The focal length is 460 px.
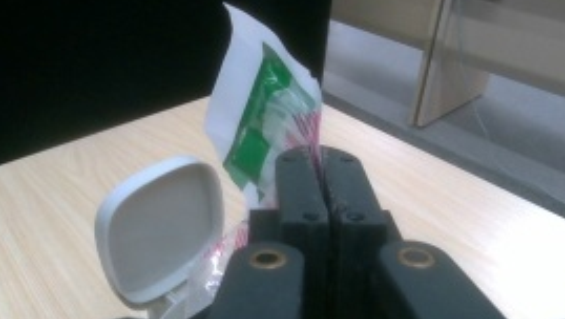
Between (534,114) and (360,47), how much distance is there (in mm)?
930

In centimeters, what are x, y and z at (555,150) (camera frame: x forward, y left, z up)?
(201.5, -119.1, 4.2)

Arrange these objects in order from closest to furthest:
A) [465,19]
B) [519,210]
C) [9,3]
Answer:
[519,210]
[9,3]
[465,19]

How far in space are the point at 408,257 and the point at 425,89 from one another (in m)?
1.924

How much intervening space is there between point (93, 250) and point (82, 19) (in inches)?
24.14

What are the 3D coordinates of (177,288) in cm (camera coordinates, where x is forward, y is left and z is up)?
(25.9, 6.0, -7.3)

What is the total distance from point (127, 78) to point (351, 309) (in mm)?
1009

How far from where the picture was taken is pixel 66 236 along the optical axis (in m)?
0.437

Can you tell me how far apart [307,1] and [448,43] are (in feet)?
2.308

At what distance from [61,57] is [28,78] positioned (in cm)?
7.4

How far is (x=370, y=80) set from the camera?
7.856 feet

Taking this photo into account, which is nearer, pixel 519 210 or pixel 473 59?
pixel 519 210

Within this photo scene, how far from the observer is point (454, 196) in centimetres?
52.7

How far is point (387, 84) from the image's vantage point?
7.701 feet

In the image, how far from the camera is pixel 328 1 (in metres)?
1.443

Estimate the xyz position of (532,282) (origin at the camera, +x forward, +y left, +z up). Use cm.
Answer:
(42.4, -22.9, -11.3)

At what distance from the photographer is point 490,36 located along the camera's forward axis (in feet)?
5.512

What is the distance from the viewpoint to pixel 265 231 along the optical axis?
8.5 cm

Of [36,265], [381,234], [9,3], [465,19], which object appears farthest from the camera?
[465,19]

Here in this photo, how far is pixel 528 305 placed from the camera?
40.1 centimetres

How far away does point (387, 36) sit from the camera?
1.937 metres

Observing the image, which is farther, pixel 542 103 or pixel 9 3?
pixel 542 103

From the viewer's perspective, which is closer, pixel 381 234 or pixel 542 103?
pixel 381 234
